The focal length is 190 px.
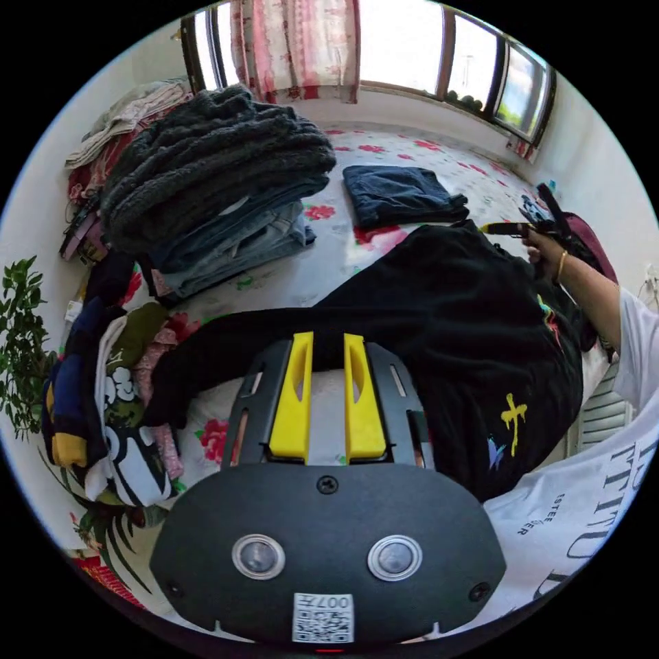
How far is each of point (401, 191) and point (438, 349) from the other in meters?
0.469

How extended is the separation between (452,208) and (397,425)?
64.2 centimetres

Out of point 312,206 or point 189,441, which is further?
point 312,206

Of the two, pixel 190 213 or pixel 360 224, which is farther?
pixel 360 224

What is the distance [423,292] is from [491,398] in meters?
0.233

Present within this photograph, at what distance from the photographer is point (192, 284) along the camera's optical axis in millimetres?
322

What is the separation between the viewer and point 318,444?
0.869 feet

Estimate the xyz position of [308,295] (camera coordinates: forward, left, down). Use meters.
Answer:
(0.364, 0.045, -0.075)

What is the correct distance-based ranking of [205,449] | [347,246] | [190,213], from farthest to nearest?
[347,246], [205,449], [190,213]

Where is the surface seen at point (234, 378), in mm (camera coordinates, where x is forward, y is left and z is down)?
(302, 166, 74)

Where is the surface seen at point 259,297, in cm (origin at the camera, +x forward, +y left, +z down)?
(36.3, 14.2, -7.4)

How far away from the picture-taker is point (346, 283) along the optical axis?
1.182 feet

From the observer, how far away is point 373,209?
0.399 metres

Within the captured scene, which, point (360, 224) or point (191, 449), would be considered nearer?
point (191, 449)

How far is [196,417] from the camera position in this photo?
27.8 cm

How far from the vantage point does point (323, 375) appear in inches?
12.09

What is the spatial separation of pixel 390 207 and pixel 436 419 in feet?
1.559

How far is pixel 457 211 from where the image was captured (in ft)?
1.430

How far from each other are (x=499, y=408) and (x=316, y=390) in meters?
0.332

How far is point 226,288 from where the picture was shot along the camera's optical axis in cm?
37.4

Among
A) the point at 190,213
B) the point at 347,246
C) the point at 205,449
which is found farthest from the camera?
the point at 347,246

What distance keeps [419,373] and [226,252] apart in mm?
389

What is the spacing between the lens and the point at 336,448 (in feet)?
0.860
